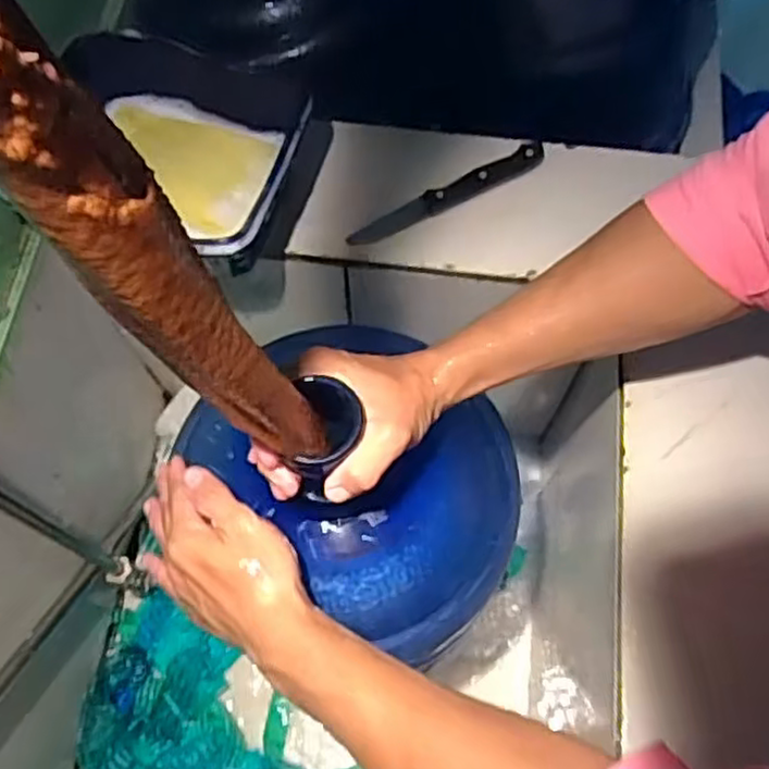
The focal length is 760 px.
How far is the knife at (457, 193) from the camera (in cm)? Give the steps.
Edge pixels: (348, 244), (543, 148)
Real span across the view ≈ 18.0 cm
Apparent span = √((543 − 348)² + (244 − 148)²) = 217 px
Depth = focal length × real span ÷ apparent span = 760 × 18.0 ÷ 217 = 63.0 cm
